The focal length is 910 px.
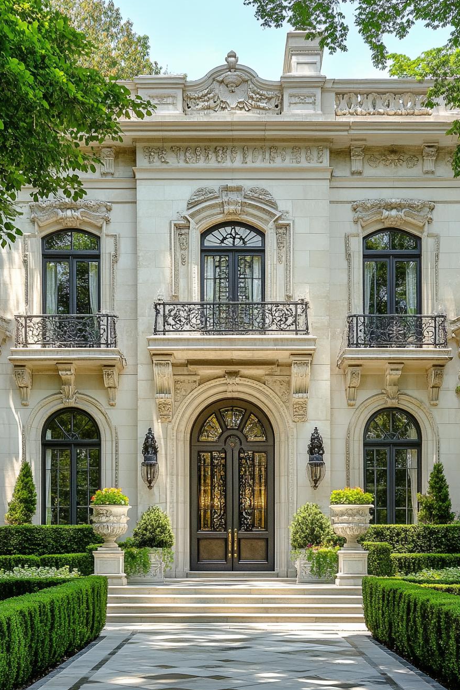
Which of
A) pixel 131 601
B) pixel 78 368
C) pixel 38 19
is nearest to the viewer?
pixel 38 19

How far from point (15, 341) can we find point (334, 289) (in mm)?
7042

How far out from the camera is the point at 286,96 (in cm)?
2007

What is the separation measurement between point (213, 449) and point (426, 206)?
719cm

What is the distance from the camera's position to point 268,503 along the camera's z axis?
19.9 metres

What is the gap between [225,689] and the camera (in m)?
9.21

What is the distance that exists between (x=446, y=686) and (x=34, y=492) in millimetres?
11567

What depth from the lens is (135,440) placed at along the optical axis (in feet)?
65.2

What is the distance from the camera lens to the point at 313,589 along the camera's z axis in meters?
16.5

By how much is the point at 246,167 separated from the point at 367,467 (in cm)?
710

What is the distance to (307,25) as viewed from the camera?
13.5 meters

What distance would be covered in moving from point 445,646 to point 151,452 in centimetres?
1062

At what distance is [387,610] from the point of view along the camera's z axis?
12.0m

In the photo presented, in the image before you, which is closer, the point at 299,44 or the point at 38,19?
the point at 38,19

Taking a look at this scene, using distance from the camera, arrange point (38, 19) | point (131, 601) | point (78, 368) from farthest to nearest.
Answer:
1. point (78, 368)
2. point (131, 601)
3. point (38, 19)

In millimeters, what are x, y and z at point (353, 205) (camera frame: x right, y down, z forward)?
(2759, -3121, 20325)

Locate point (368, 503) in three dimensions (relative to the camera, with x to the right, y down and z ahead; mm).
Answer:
(2626, 2992, 17235)

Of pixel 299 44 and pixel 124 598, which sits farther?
pixel 299 44

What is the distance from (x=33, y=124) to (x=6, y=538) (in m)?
9.43

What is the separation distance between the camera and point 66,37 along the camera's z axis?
503 inches

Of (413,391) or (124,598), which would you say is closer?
(124,598)

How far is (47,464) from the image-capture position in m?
20.0

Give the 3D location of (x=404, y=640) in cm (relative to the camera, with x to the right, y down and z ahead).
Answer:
(213, 361, 1112)
